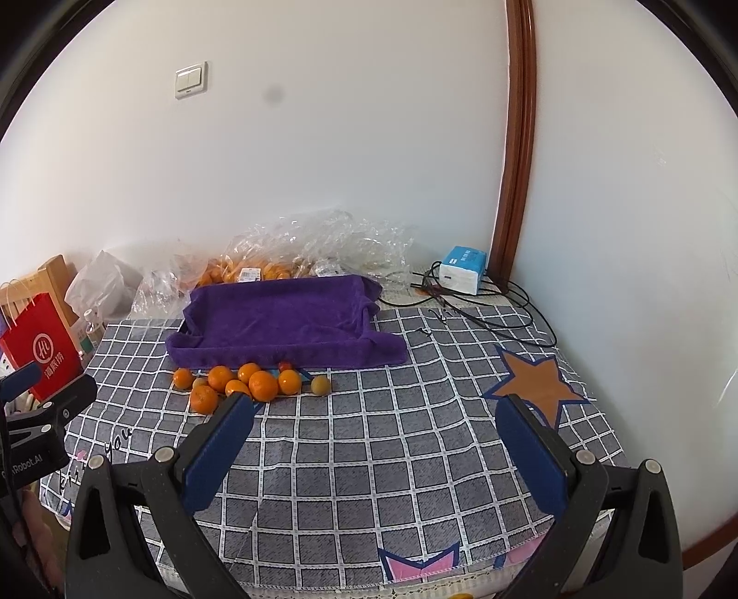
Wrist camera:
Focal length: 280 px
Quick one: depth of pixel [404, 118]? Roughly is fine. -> 54 centimetres
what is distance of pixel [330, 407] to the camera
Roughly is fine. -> 35 centimetres
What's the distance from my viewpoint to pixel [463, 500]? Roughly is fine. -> 24 centimetres
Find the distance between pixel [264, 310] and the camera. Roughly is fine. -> 51 centimetres
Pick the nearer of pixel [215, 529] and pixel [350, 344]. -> pixel [215, 529]
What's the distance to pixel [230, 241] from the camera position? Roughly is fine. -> 59 centimetres
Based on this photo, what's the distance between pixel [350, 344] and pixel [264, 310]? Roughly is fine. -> 21 centimetres
